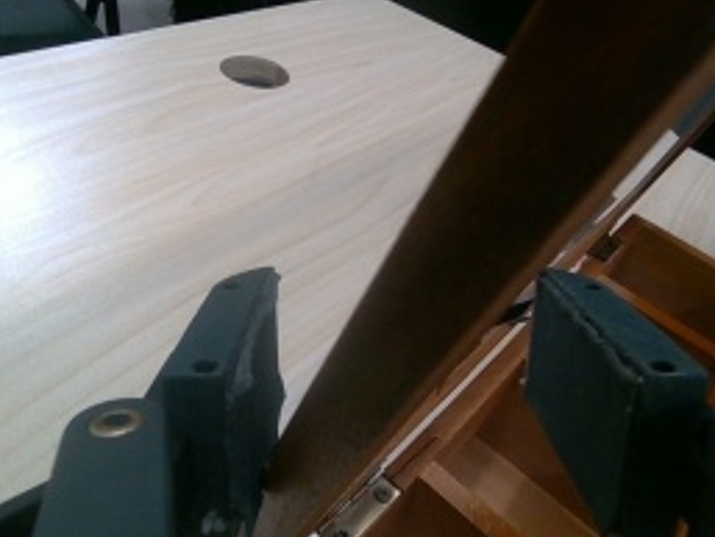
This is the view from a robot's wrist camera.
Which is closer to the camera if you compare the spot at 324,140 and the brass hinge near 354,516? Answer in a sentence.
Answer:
Comparing the spot at 324,140 with the brass hinge near 354,516, the nearer to the camera is the brass hinge near 354,516.
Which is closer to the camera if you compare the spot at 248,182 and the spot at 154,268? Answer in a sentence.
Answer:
Comparing the spot at 248,182 with the spot at 154,268, the nearer to the camera is the spot at 154,268.
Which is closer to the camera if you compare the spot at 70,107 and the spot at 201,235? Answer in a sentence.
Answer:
Comparing the spot at 70,107 with the spot at 201,235, the nearer to the camera is the spot at 201,235.
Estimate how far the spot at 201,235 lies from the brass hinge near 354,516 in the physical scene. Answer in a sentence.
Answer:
The distance of the brass hinge near 354,516 from the spot at 201,235 is about 17.5 cm.
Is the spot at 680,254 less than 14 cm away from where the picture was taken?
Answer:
no
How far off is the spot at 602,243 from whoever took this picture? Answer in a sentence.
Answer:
The spot at 602,243 appears at a camera distance of 27.0 cm.
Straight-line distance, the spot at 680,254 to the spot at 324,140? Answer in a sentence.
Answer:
The straight-line distance between the spot at 680,254 and the spot at 324,140 is 21.1 cm.
